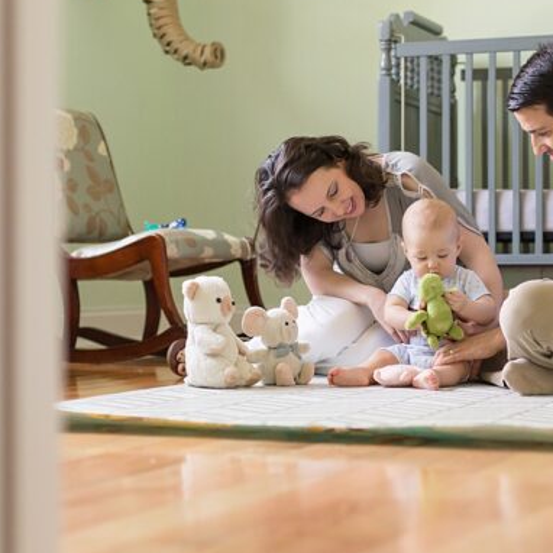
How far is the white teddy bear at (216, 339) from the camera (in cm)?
284.6
